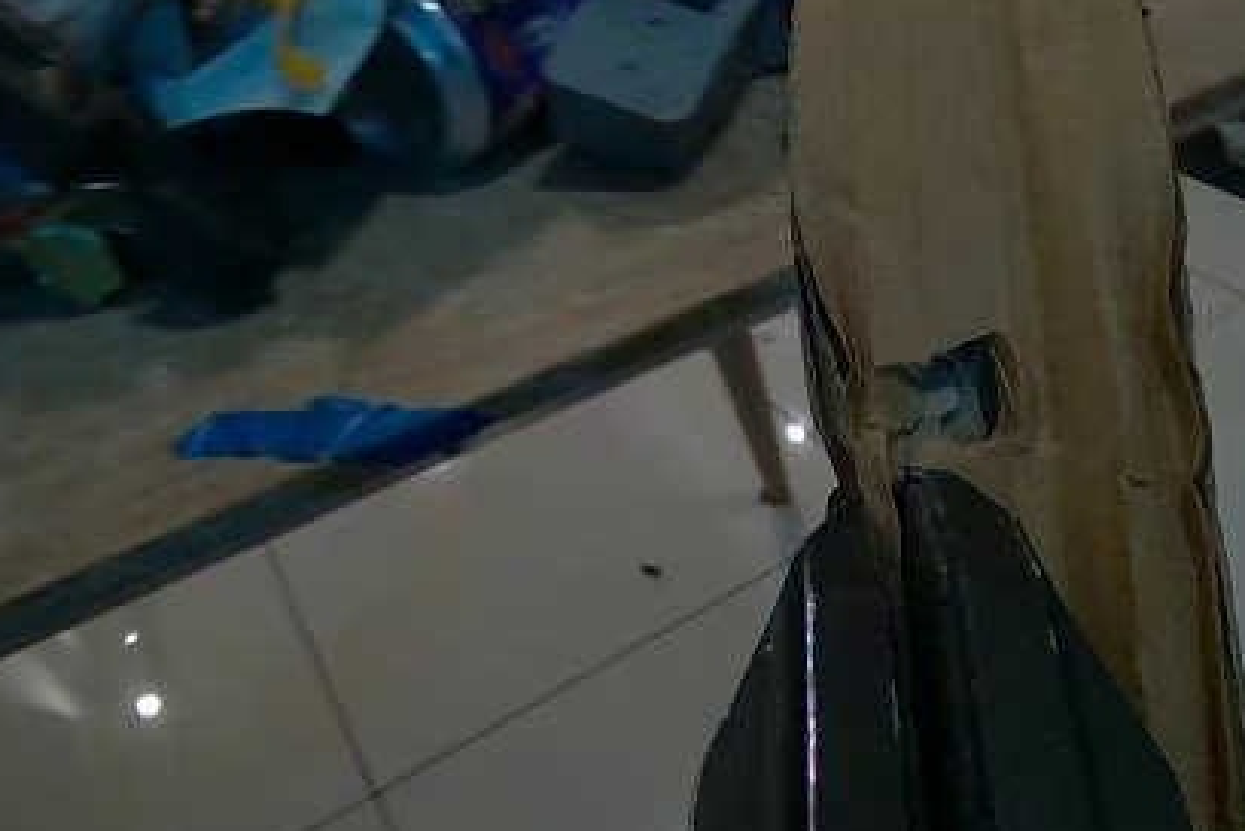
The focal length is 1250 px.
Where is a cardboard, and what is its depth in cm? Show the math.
Position in the image: (987, 187)
Endpoints: (814, 397), (1188, 344)
Apparent span = √((1188 − 814)² + (397 − 344)²) = 378 px
True span ≈ 3.9 cm
Depth = focal length × true span ÷ apparent span = 1250 × 3.9 ÷ 378 = 12.9 cm
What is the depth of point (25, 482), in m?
0.285
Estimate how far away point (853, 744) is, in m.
0.075
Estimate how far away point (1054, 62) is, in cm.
14.3
